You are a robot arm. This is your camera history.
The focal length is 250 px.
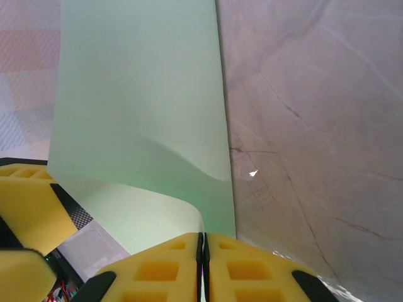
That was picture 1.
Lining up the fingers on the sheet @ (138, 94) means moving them 1 inch left and 2 inches up.
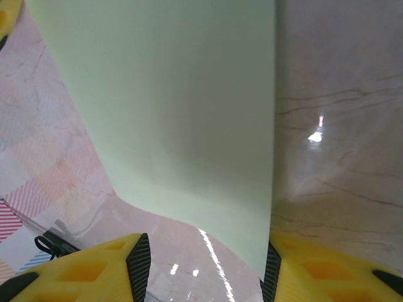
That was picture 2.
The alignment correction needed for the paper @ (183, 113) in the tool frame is 0 inches left and 2 inches up.
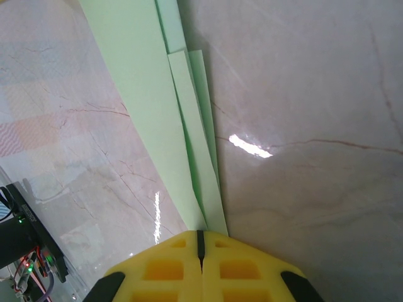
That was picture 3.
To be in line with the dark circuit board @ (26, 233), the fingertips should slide 10 inches left.
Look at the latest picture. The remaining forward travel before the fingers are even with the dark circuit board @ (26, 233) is 8 inches.
